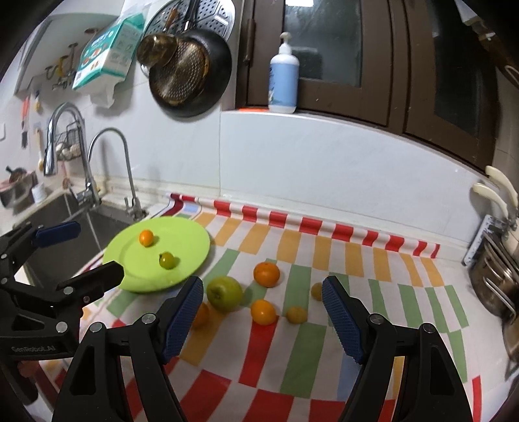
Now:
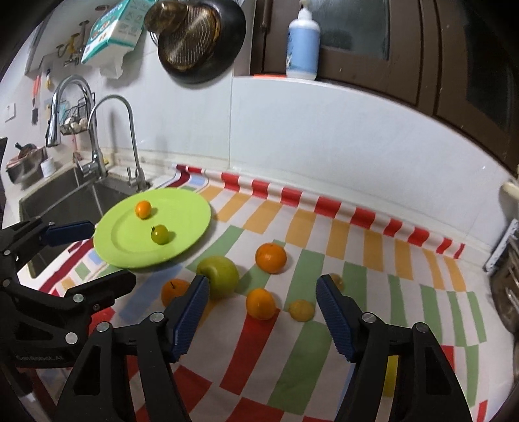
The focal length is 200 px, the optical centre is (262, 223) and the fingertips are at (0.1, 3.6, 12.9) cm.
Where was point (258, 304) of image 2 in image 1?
[262, 312]
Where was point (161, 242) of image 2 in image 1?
[168, 268]
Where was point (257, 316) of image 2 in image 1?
[261, 322]
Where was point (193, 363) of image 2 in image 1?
[214, 366]
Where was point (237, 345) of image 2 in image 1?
[248, 348]
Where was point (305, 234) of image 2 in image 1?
[293, 251]
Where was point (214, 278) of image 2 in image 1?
[224, 294]
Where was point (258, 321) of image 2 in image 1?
[262, 327]
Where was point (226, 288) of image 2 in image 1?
[234, 302]
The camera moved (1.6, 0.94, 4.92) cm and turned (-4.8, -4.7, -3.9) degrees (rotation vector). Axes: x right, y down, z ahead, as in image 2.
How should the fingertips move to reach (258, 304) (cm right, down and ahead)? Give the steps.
Match in image 1: (262, 312)
Lens distortion: too large to triangulate
Estimated depth ≈ 19.5 cm
Right of the camera ≈ -0.4 cm
Down from the camera ≈ 8.3 cm
From the fingertips = (right, down, depth) − fingertips = (-0.4, 8.3, 19.5) − (0.1, 3.6, 12.9) = (-0.5, 4.7, 6.6) cm
Between the fingers? no
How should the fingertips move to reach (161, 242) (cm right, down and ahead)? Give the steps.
Match in image 1: (168, 268)
Lens distortion: large, but it mostly cancels out here
Corrected for the turn = (168, 268) rotated by (4.8, 4.7, 3.9) degrees = (186, 244)
Parallax in x = 186 − 161 = 25 px
Pixels from centre = 186 − 262 = -76 px
Depth = (focal length × move right − pixels from centre × move ahead) / parallax = (200 × 1.6 − (-76) × 4.92) / 25 = (320 − (-373.92)) / 25 = 693.92 / 25 = 27.8 cm
Right of the camera ≈ -15.5 cm
Down from the camera ≈ 3.0 cm
From the fingertips = (right, down, depth) − fingertips = (-15.5, 3.0, 27.8) − (0.1, 3.6, 12.9) = (-15.6, -0.6, 14.9) cm
Between the fingers? no
